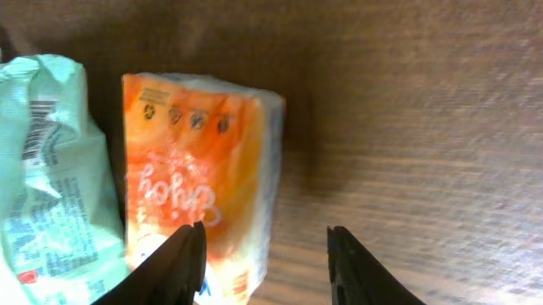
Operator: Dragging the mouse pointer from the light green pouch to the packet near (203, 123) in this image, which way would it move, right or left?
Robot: Right.
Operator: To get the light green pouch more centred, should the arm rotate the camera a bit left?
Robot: Yes.
